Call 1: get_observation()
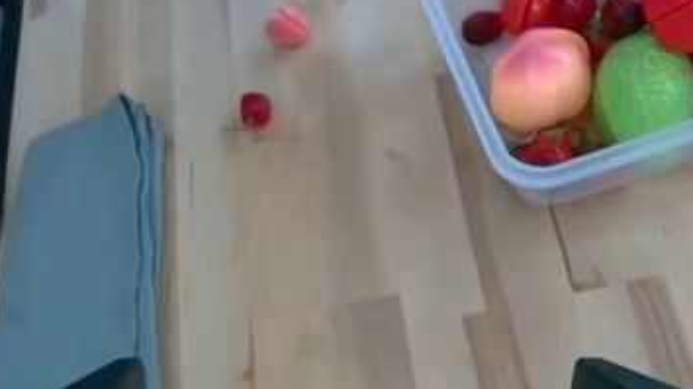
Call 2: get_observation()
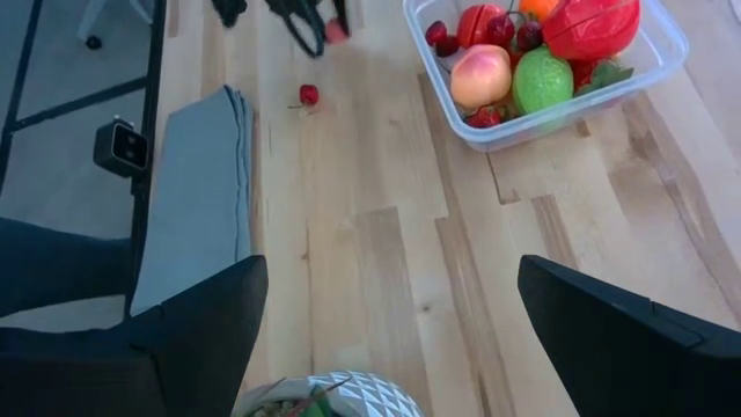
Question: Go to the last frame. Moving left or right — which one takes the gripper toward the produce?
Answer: right

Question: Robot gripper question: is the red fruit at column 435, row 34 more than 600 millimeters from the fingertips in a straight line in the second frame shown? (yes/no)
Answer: No.

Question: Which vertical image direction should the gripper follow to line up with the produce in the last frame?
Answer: up

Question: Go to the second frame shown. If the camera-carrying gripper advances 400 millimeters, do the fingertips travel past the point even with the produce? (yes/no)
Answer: Yes.

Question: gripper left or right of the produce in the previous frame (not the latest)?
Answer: left

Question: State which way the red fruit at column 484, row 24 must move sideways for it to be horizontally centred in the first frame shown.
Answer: left

